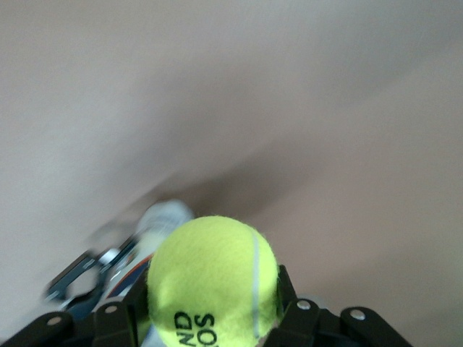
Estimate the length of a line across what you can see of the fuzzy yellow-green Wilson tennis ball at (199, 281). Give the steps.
Physical size: about 6.0 cm
Opposite edges: (147, 281), (276, 281)
Size in the image = 276 - 147 = 129 px
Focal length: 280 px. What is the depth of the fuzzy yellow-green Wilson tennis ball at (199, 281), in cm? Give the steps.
Depth = focal length * physical size / size in the image = 280 * 6.0 / 129 = 13.0 cm
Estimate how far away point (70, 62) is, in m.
0.32
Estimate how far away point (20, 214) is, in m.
0.42
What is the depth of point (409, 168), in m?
0.38
